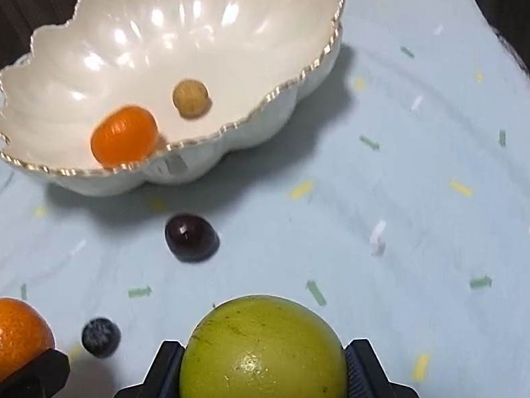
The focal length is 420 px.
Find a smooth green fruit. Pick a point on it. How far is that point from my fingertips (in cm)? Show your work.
Where the fingertips would meet: at (267, 357), depth ~ 12.9 cm
Smooth green fruit: at (261, 377), depth ~ 9.5 cm
Forward = object depth - fingertip depth = 9.5 - 12.9 = -3.4 cm
Right of the fingertips ~ -0.2 cm
Down from the fingertips ~ -0.5 cm
Straight-line distance = sqrt(forward**2 + right**2 + down**2) = sqrt((-3.4)**2 + (-0.2)**2 + (-0.5)**2) = 3.4 cm
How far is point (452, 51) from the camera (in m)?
0.29
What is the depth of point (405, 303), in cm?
20.3
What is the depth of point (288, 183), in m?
0.26
